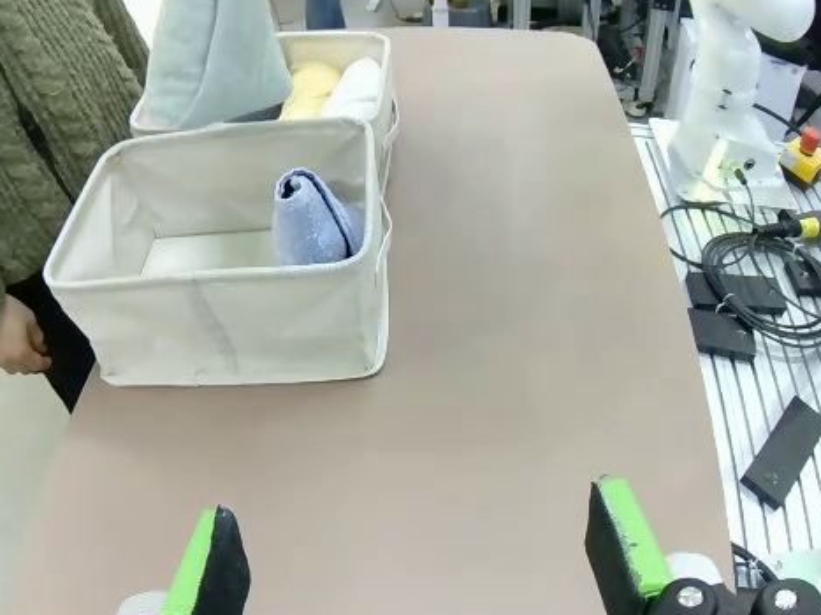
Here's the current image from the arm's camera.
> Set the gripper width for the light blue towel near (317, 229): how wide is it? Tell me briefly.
The light blue towel near (317, 229) is roughly 6.6cm across.
